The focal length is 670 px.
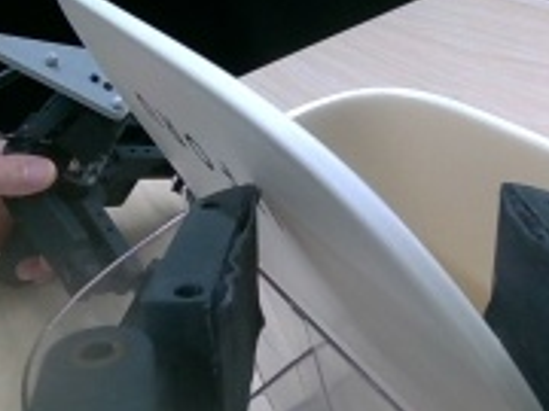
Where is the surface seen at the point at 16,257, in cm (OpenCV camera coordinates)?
(-14.8, 3.0, 39.6)

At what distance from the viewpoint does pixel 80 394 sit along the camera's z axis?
0.06m

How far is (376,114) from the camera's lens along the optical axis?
0.23 m

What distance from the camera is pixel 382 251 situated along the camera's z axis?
0.08 meters

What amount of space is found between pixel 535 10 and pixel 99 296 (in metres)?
0.47

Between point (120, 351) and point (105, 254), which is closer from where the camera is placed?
point (120, 351)

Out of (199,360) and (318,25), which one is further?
(318,25)

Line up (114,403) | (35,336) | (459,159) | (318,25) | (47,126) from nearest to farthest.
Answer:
(114,403)
(459,159)
(47,126)
(35,336)
(318,25)

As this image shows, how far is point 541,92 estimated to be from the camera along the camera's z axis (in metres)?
0.47

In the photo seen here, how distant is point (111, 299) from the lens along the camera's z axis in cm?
33.6

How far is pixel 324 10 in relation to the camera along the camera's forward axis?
1076 millimetres

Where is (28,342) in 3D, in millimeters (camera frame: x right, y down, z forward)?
(-137, 77, 383)

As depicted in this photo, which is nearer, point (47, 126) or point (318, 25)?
point (47, 126)

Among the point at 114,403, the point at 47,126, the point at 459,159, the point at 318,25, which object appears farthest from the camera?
the point at 318,25

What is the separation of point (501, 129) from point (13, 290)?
1.093 ft

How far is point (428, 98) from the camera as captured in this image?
22.2 cm

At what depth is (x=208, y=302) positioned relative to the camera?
2.95 inches

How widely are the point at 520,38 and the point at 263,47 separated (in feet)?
1.89

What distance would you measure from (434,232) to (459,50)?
0.36m

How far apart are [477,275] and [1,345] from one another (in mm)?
277

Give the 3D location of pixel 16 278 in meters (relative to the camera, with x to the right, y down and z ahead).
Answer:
(-0.152, 0.043, 0.405)

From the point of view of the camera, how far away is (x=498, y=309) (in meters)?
0.11

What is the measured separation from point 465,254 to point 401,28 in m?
0.43
